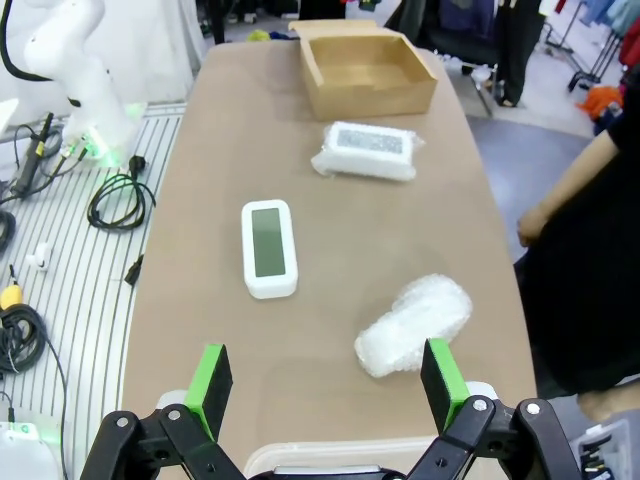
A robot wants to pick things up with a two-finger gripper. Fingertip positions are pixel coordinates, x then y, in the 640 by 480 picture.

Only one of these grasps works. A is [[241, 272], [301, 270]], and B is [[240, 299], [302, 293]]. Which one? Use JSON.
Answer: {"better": "A", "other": "off_balance"}

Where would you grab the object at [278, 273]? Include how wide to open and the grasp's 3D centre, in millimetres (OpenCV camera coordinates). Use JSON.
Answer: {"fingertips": [[239, 255], [300, 248]], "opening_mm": 89, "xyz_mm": [-74, 6, 525]}

